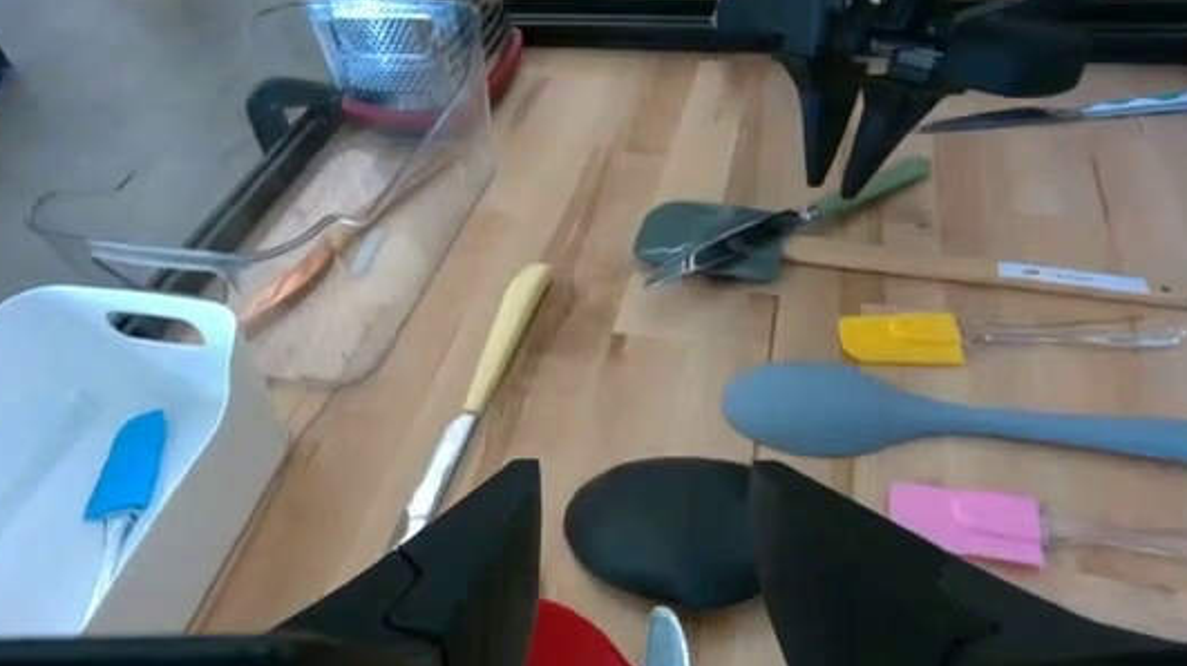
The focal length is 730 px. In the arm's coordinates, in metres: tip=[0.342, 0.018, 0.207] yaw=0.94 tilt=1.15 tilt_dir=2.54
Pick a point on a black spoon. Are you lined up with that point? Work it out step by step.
Black spoon: pixel (676, 524)
Spot straight below the gripper: below the image
Error right in the image ~ 0.018 m
Error up in the image ~ 0.106 m
Image right, in the arm's axes = (cos(yaw), sin(yaw)) = (cos(0.94), sin(0.94)) = (0.590, 0.808)
Image up, in the arm's axes = (-sin(yaw), cos(yaw)) = (-0.808, 0.590)
Move = error right * image right + error up * image up = 0.018 * (0.590, 0.808) + 0.106 * (-0.808, 0.590) = (-0.075, 0.077) m
New position = tip + move = (0.342, 0.018) + (-0.075, 0.077) = (0.267, 0.095) m
Length of the move = sqrt((-0.075)**2 + 0.077**2) = 0.107 m
Lined up (within 0.02 m)? 0.107 >= 0.02, so no
